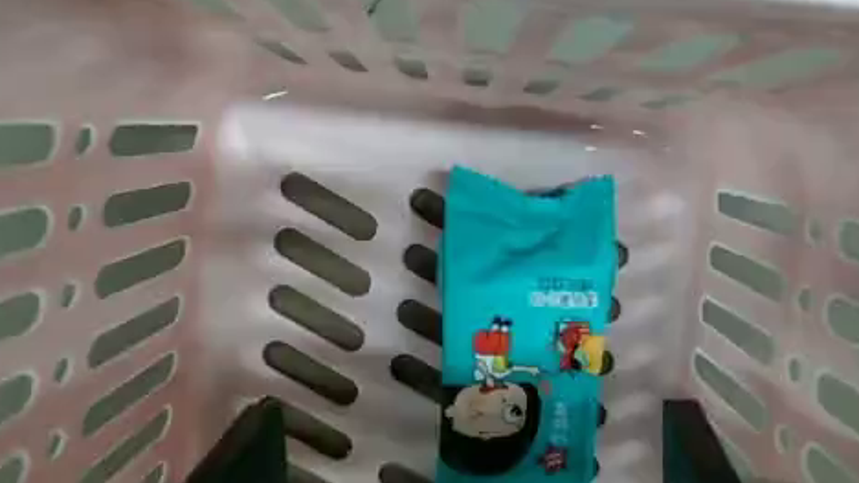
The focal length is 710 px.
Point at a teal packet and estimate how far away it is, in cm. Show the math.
Position in the image: (525, 259)
Opposite edges: (442, 381), (599, 394)
Size in pixels = √((599 - 442)² + (394 - 381)²) = 158 px
Actual size ≈ 4.5 cm
Depth = focal length · actual size / size in pixels = 710 · 4.5 / 158 = 20.2 cm
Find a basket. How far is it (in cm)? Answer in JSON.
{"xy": [114, 256], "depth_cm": 16.8}
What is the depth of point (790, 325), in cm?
16.9
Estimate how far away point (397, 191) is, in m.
0.227
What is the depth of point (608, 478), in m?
0.240
